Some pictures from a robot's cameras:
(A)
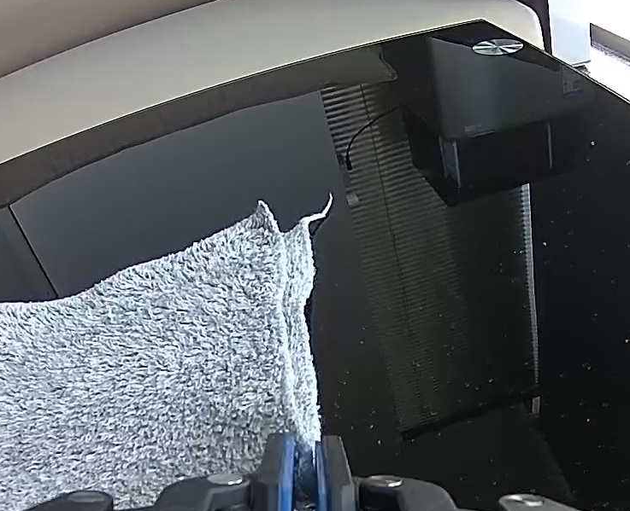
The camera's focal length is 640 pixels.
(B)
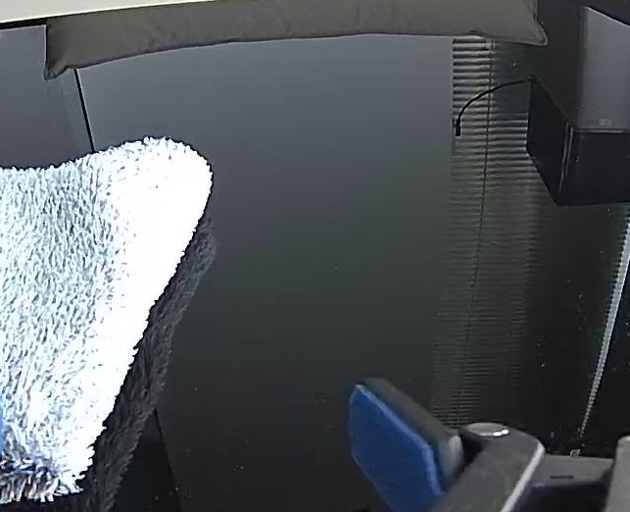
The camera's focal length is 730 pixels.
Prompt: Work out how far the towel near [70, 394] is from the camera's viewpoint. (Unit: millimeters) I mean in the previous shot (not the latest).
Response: 188

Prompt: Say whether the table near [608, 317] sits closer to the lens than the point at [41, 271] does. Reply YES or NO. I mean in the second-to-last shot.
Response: YES

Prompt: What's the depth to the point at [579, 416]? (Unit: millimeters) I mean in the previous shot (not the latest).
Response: 180

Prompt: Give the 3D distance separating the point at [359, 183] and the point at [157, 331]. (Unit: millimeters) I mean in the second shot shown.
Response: 111

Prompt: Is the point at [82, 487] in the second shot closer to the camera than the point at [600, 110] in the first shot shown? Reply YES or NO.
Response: YES

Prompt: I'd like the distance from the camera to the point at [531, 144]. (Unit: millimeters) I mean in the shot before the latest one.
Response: 320

